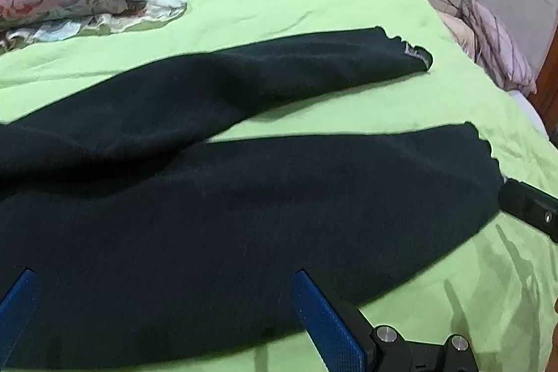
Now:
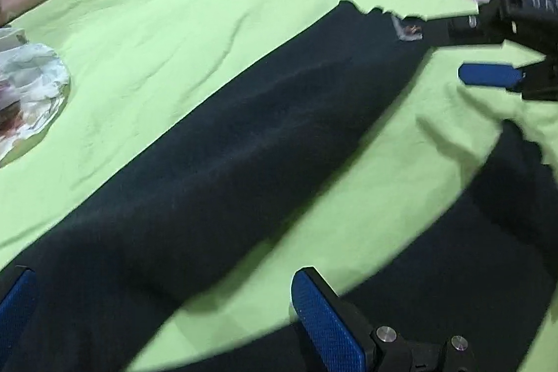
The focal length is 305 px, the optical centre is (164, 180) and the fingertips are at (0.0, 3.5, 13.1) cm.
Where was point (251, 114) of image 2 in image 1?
[307, 48]
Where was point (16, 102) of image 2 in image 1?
[144, 1]
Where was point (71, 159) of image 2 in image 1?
[185, 39]
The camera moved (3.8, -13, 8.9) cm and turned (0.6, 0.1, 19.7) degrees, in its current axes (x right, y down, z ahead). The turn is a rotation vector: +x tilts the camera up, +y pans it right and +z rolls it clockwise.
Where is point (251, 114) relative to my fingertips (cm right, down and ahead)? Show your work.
Match in image 1: (307, 48)
Lens distortion: too large to triangulate
Depth ≈ 16.6 cm
Right of the camera ≈ 5.0 cm
Down from the camera ≈ -3.8 cm
From the fingertips = (right, down, depth) − fingertips = (5.0, -3.8, 16.6) − (0.0, 3.5, 13.1) = (5.0, -7.3, 3.5) cm
Between the fingers? no
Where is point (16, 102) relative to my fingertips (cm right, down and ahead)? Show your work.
Match in image 1: (144, 1)
Lens distortion: too large to triangulate
Depth ≈ 25.4 cm
Right of the camera ≈ -13.9 cm
Down from the camera ≈ -7.2 cm
From the fingertips = (right, down, depth) − fingertips = (-13.9, -7.2, 25.4) − (0.0, 3.5, 13.1) = (-13.9, -10.7, 12.3) cm
Between the fingers? no
